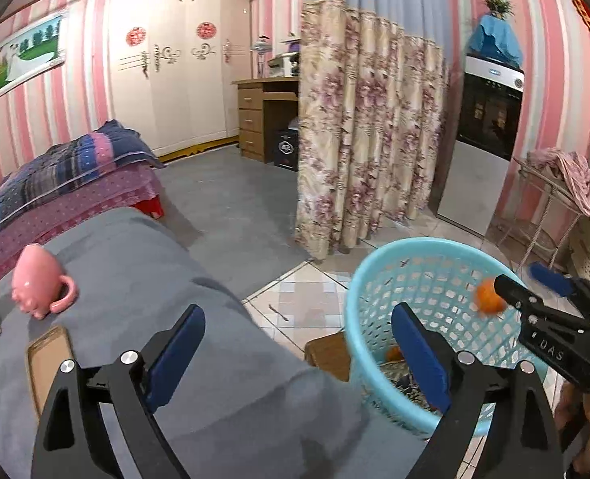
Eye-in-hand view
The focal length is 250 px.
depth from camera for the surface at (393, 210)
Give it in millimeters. 1138mm
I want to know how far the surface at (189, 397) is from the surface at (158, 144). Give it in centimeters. 254.4cm
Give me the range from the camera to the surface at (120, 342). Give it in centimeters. 17.3cm
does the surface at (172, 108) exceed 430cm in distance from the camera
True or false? false
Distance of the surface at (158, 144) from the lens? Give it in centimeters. 207.1cm
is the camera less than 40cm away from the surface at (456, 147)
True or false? false
